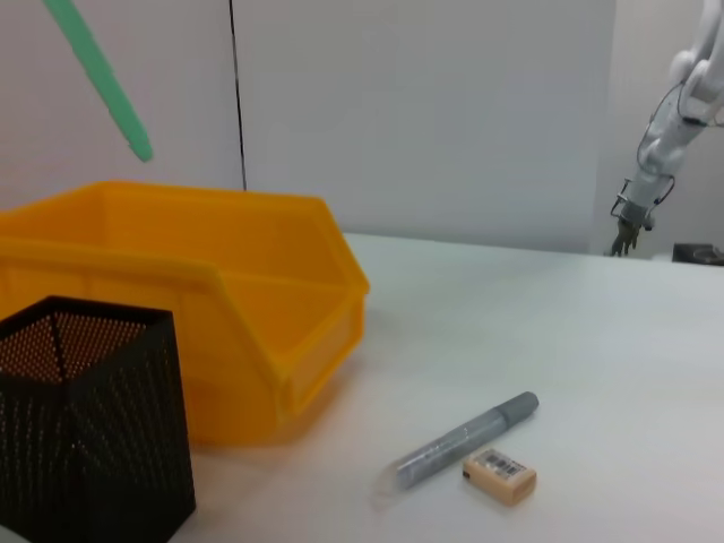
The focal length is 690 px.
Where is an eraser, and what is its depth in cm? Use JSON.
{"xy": [500, 474], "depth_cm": 36.4}
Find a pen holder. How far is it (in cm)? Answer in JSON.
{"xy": [84, 430], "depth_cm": 27.3}
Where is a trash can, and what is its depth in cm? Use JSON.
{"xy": [203, 328], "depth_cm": 37.3}
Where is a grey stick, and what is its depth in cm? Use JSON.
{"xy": [465, 434], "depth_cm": 39.9}
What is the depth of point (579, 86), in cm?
69.3
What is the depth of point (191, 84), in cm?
72.4
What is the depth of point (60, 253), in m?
0.39
